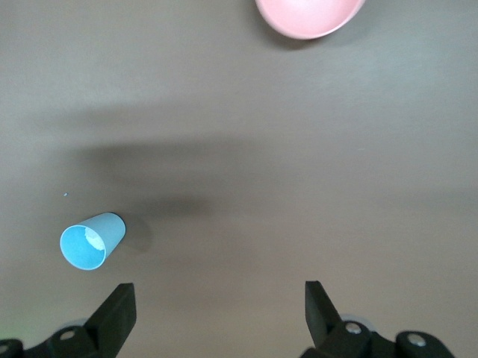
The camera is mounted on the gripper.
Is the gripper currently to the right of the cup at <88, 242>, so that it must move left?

yes

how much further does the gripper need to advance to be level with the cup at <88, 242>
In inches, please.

13.1 inches

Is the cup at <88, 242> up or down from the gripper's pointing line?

down

